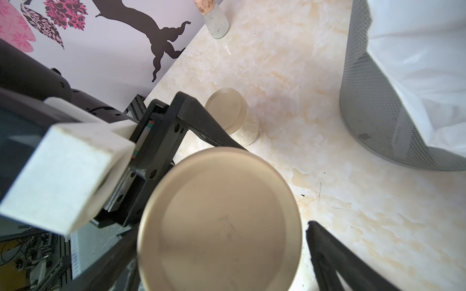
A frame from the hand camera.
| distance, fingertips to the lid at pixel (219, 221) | 1.2 cm |
